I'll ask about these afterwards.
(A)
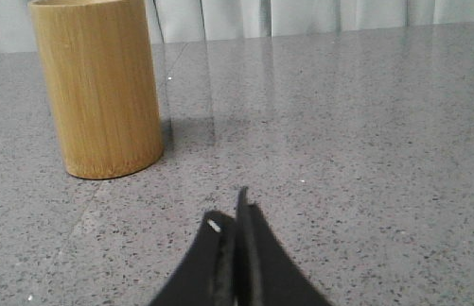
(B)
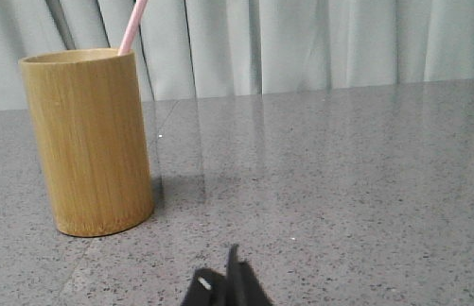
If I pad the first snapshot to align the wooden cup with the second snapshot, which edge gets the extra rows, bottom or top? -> top
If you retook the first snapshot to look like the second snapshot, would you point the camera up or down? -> up
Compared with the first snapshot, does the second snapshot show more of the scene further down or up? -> up
